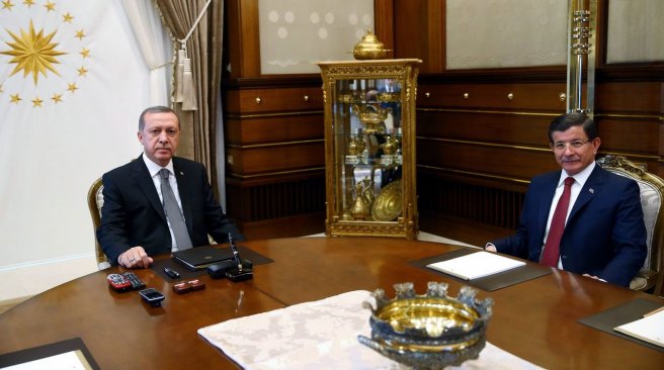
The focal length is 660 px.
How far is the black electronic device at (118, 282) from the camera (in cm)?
190.0
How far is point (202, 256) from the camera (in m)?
2.156
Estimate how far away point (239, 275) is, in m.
1.955
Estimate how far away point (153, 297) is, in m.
1.759
